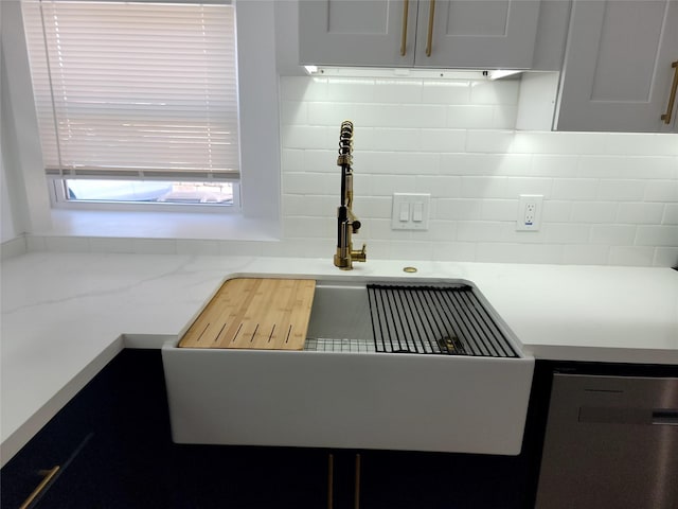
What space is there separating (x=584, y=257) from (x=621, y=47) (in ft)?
2.41

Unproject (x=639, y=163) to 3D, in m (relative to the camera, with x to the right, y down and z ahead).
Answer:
(1.02, -0.31, 1.57)

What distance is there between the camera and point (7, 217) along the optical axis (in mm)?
1631

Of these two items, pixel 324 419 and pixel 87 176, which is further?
pixel 87 176

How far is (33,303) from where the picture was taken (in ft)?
4.02

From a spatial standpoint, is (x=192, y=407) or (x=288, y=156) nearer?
(x=192, y=407)

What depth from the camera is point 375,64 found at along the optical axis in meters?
1.18

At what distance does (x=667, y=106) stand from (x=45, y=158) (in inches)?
82.6

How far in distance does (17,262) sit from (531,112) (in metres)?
1.74

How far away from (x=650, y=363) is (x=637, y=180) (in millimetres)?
756

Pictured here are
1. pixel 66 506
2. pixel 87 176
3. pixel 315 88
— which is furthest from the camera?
pixel 87 176

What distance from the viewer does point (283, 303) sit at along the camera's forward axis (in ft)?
4.42

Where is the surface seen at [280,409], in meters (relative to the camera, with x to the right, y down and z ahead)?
(-0.14, 0.37, 1.09)

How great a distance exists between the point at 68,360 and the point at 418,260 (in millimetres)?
1134

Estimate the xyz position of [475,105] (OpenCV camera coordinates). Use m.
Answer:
(0.45, -0.49, 1.53)

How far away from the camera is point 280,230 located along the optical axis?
171 centimetres

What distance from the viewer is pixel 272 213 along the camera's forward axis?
75.2 inches

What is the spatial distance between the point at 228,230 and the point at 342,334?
0.61 metres

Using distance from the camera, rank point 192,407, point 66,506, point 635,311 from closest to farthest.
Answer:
point 66,506 < point 192,407 < point 635,311

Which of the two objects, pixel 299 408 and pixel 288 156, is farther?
pixel 288 156

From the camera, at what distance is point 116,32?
5.56ft

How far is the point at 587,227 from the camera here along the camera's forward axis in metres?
1.63

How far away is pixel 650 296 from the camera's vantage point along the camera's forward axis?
1395mm
